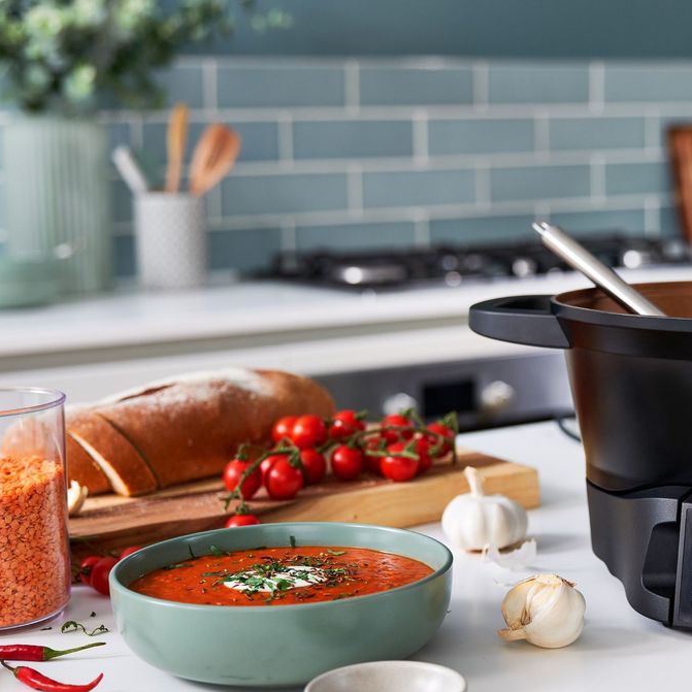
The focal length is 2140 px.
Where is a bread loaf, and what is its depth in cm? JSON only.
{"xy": [185, 424], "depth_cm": 143.7}
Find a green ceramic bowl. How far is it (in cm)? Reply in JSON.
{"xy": [279, 625], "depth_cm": 106.5}
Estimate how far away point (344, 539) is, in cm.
120.8
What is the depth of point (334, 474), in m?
1.446
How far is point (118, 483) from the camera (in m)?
1.401
